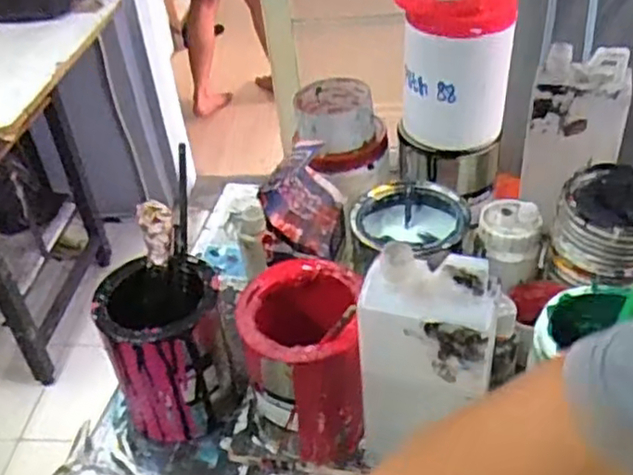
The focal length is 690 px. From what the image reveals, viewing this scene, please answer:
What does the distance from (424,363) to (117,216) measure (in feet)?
6.584

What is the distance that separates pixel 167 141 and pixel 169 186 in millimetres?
172

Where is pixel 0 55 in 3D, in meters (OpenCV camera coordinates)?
(-0.757, -0.436, 1.663)

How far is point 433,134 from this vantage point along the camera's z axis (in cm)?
74.4

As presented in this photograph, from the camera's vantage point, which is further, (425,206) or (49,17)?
(49,17)

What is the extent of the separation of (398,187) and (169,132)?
1725 mm

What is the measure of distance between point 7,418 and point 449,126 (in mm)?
1559

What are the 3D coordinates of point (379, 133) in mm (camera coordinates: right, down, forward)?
(66, -109, 724)

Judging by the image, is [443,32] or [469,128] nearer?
[443,32]

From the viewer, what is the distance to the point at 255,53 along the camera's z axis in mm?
2766

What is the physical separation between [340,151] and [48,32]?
124.5cm

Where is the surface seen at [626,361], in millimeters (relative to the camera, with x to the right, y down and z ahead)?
(127, 51, 282)

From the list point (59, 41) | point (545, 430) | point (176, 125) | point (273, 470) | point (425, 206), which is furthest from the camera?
point (176, 125)

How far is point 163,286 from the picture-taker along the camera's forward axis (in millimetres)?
639

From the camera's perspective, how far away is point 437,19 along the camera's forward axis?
62.7cm

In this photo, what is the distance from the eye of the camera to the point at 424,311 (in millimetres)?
475

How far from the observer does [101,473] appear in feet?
2.082

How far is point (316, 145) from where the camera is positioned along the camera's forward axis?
653 mm

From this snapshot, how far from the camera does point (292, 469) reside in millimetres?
619

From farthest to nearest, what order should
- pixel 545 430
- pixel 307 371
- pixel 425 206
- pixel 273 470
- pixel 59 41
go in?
pixel 59 41 > pixel 425 206 > pixel 273 470 > pixel 307 371 > pixel 545 430

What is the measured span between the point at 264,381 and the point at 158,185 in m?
1.862

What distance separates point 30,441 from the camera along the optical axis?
1779 millimetres

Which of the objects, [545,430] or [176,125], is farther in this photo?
[176,125]
